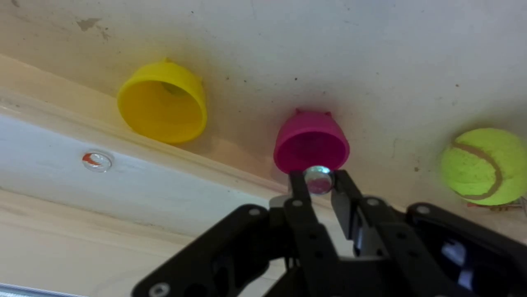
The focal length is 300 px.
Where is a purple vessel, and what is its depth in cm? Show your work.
Pixel: (307, 123)
Endpoints: (275, 142), (345, 137)
Apparent size = sqrt((345 - 275)^2 + (142 - 137)^2) = 70 px
Actual size ≈ 5.1 cm
Depth = focal length * actual size / apparent size = 300 * 5.1 / 70 = 21.9 cm
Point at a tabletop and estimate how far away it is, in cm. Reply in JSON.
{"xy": [395, 66], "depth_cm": 21.8}
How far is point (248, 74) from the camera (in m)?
0.223
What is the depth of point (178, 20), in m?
0.194
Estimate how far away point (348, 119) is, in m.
0.256
